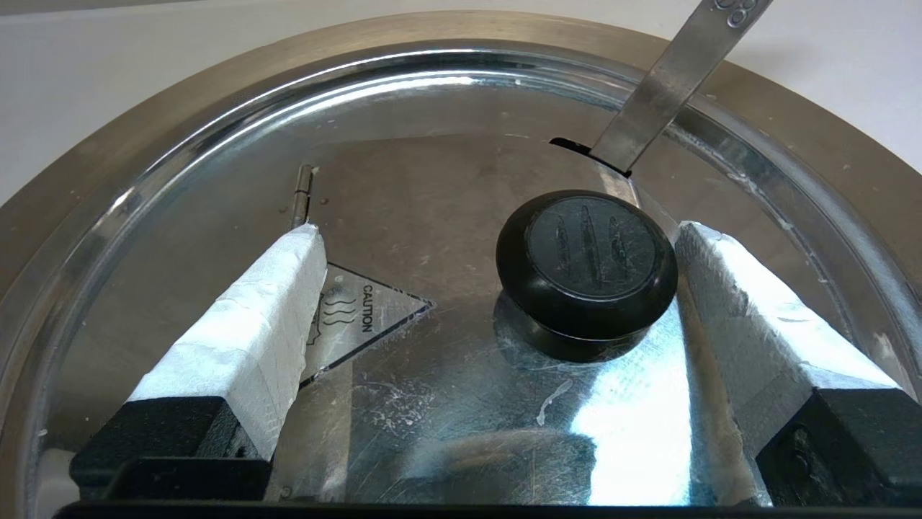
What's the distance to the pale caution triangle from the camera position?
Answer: about 125mm
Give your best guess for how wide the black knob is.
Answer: about 40mm
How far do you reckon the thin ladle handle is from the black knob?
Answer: about 74mm
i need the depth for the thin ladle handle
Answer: about 140mm
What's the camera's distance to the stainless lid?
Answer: about 156mm
